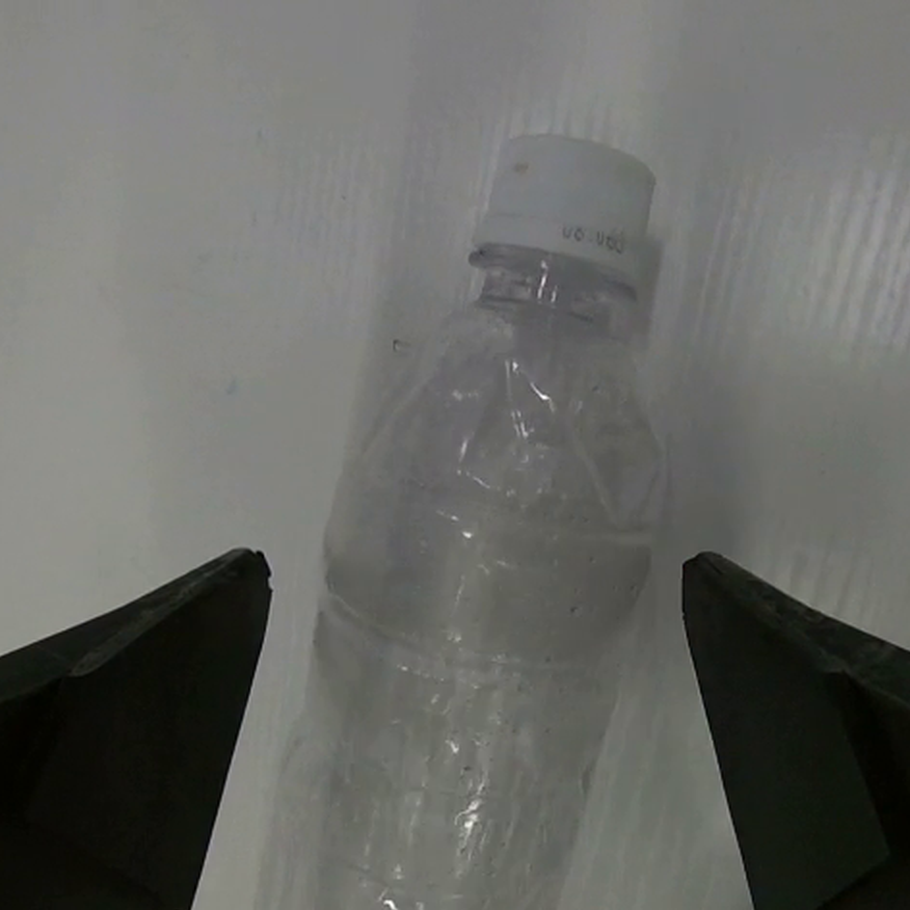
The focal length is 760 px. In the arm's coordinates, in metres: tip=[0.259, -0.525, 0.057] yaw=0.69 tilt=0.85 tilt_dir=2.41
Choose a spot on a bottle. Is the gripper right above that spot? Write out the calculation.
Bottle: at (500, 492)
Where the gripper would land: (473, 555)
Error right in the picture ≈ 0.007 m
Error up in the picture ≈ 0.013 m
Picture right, in the arm's axes = (cos(yaw), sin(yaw)) = (cos(0.69), sin(0.69)) = (0.771, 0.637)
Picture up, in the arm's axes = (-sin(yaw), cos(yaw)) = (-0.637, 0.771)
Move = error right × picture right + error up × picture up = 0.007 × (0.771, 0.637) + 0.013 × (-0.637, 0.771) = (-0.003, 0.014) m
Target = tip + move = (0.259, -0.525) + (-0.003, 0.014) = (0.256, -0.511) m
Length of the move = √((-0.003)² + 0.014²) = 0.014 m
Lined up (within 0.02 m)? 0.014 < 0.02, so yes
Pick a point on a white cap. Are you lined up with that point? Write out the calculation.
White cap: at (571, 197)
Where the gripper would land: (473, 555)
Error right in the picture ≈ 0.019 m
Error up in the picture ≈ 0.070 m
Picture right, in the arm's axes = (cos(yaw), sin(yaw)) = (cos(0.69), sin(0.69)) = (0.771, 0.637)
Picture up, in the arm's axes = (-sin(yaw), cos(yaw)) = (-0.637, 0.771)
Move = error right × picture right + error up × picture up = 0.019 × (0.771, 0.637) + 0.070 × (-0.637, 0.771) = (-0.030, 0.066) m
Target = tip + move = (0.259, -0.525) + (-0.030, 0.066) = (0.229, -0.459) m
Length of the move = √((-0.030)² + 0.066²) = 0.072 m
Lined up (within 0.02 m)? 0.072 ≥ 0.02, so no
